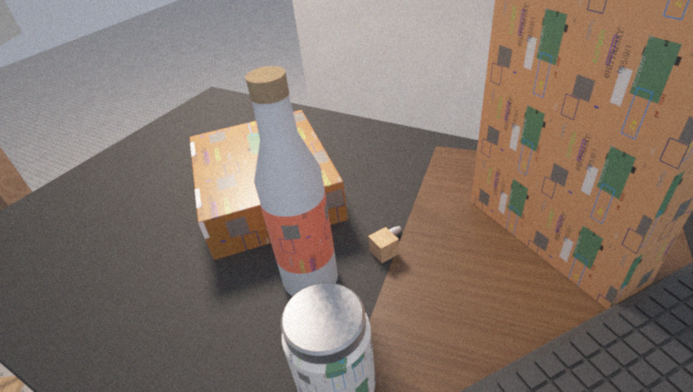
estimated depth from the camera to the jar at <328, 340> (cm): 28.6
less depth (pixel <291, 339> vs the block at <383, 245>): pixel <291, 339>
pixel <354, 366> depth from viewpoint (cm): 29.7
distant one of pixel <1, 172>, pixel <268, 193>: pixel <1, 172>
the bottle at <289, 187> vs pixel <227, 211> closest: bottle at <289, 187>
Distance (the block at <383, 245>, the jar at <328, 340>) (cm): 18.1
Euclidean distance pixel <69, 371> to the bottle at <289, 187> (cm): 27.8
